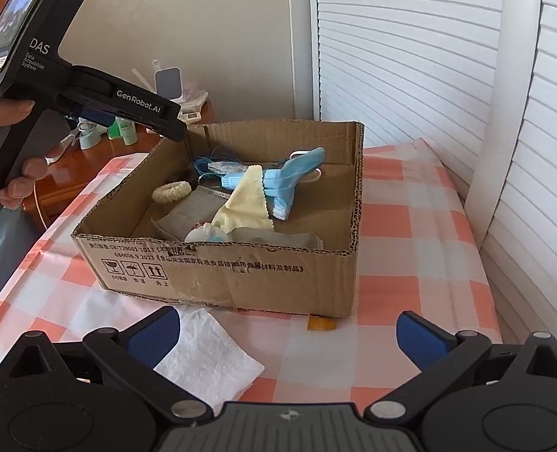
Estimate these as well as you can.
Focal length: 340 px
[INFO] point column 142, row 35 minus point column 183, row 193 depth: 42 cm.
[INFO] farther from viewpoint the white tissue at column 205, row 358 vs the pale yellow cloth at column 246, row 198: The pale yellow cloth.
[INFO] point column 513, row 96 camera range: 26 cm.
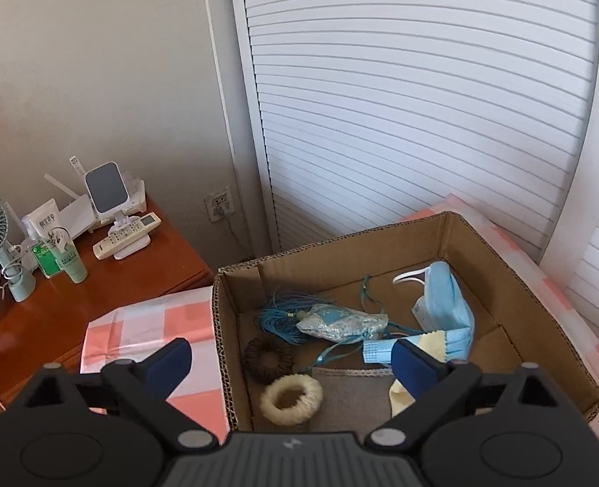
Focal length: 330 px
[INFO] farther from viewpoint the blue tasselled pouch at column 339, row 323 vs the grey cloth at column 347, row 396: The blue tasselled pouch.
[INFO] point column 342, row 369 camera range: 24 cm.
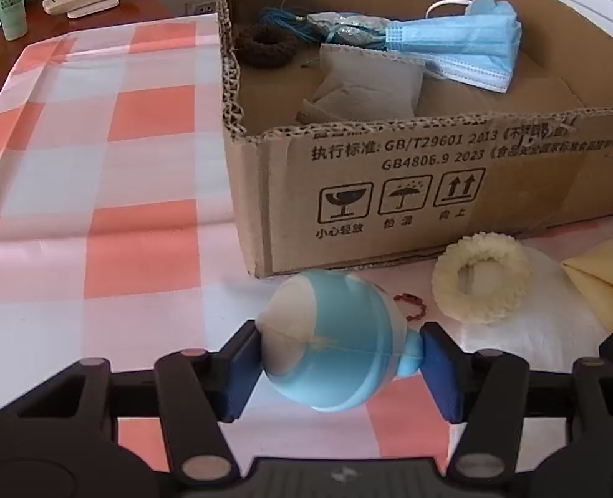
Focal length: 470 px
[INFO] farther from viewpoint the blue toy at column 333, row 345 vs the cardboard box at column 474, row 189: The cardboard box.
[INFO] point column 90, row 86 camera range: 29 cm.
